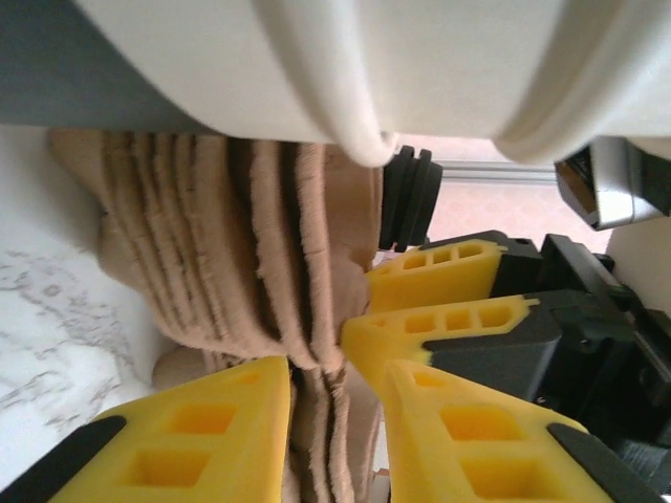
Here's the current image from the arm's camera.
(1) What's the camera's distance to the carriers at (262, 262), in m? Reply in plain English.
Solution: 0.096 m or so.
(2) What's the camera's distance to the point at (612, 146), in m? Reply in plain English.
Solution: 0.114 m or so.
(3) What's the camera's distance to the point at (37, 299), in m? Reply in plain English.
Solution: 0.127 m or so.
